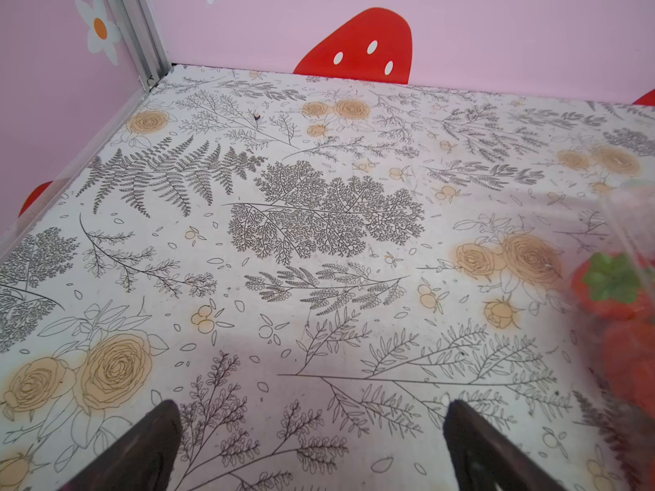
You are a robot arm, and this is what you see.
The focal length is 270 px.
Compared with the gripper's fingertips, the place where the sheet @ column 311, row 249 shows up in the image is higher.
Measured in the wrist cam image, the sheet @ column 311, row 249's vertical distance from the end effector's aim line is 0.4 cm up.
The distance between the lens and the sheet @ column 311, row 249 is 19.1 cm.
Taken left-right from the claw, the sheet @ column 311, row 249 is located 0.4 cm left.
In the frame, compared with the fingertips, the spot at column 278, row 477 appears lower.
